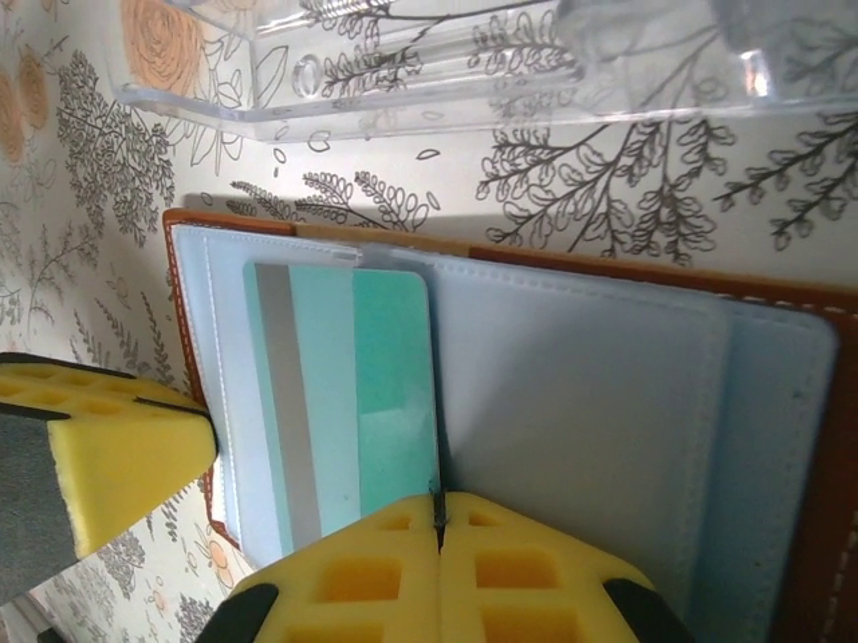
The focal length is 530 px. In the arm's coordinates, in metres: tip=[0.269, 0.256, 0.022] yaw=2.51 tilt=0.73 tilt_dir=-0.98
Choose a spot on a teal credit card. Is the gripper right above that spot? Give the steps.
Teal credit card: pixel (355, 389)
Spot straight below the gripper: (472, 496)
Gap right in the picture ~ -0.019 m
Gap up in the picture ~ 0.021 m
Picture right, in the arm's axes = (cos(yaw), sin(yaw)) = (cos(2.51), sin(2.51)) = (-0.807, 0.590)
Picture up, in the arm's axes = (-sin(yaw), cos(yaw)) = (-0.590, -0.807)
Move = gap right * picture right + gap up * picture up = -0.019 * (-0.807, 0.590) + 0.021 * (-0.590, -0.807) = (0.003, -0.028) m
Goal = tip + move = (0.269, 0.256) + (0.003, -0.028) = (0.272, 0.228) m
Distance to move = sqrt(0.003**2 + (-0.028)**2) = 0.028 m
Lined up (within 0.02 m)? 0.028 >= 0.02, so no
